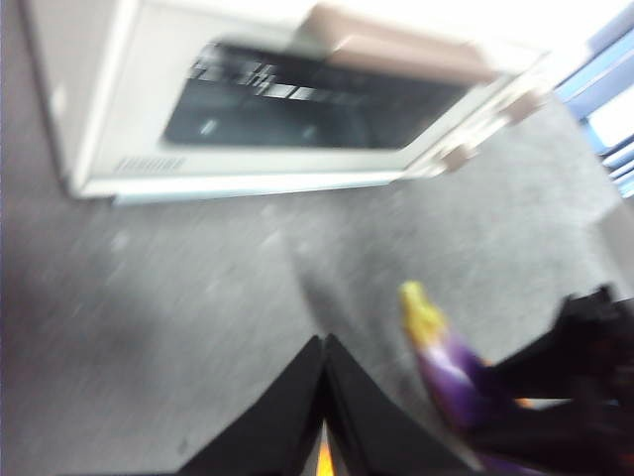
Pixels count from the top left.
Pixel column 333, row 316 and the oven at pixel column 130, row 139 sit about 21 cm from each other.
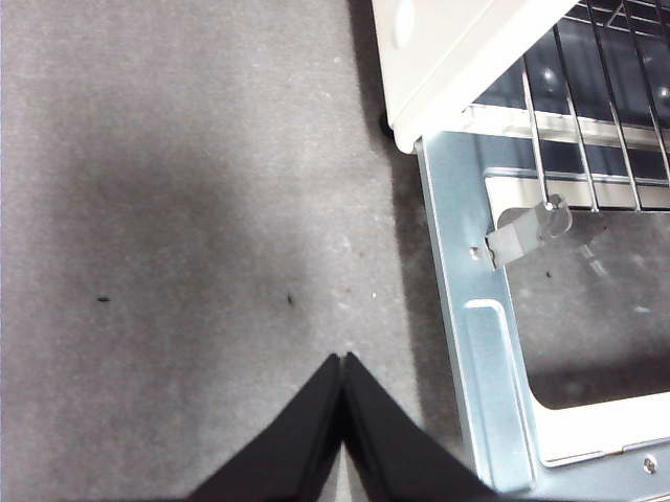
The table at pixel column 188, row 229 and pixel column 219, row 113 sit about 6 cm from each other.
